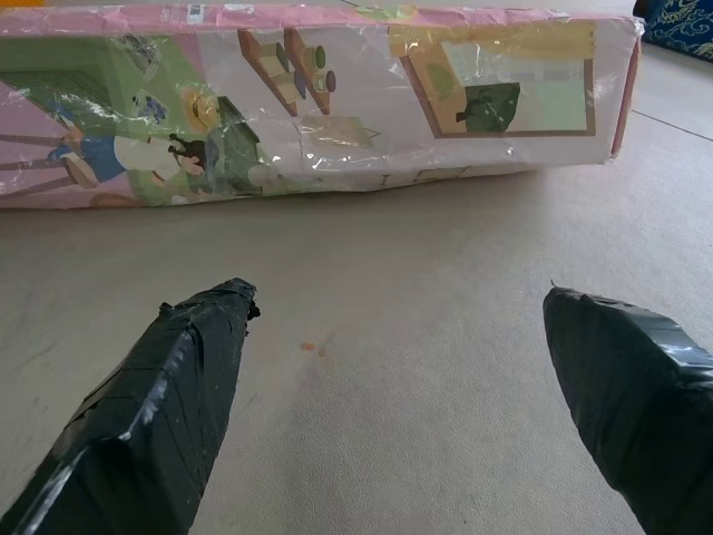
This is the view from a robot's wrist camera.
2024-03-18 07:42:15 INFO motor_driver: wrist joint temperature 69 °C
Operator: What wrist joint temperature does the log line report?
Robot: 69 °C
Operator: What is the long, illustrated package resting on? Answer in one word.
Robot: Floor
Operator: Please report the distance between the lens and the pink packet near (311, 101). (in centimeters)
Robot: 15.3 cm.
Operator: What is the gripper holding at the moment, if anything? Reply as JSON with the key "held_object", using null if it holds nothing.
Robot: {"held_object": null}
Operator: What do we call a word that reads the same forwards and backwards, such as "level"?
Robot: A word that reads the same in both directions is called a palindrome.
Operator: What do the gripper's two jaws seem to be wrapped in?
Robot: They seem to be wrapped in shiny black plastic tape.
